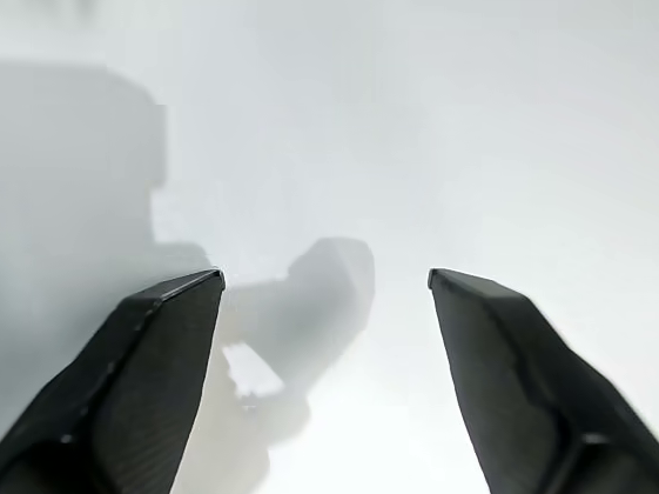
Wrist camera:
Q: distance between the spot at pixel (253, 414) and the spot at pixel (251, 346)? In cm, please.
2.1
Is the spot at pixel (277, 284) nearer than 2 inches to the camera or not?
No.
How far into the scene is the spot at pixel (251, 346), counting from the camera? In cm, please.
11.3
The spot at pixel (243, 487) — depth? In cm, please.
10.6
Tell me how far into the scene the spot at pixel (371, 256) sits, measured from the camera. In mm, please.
133
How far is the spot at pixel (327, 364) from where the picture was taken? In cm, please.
12.3
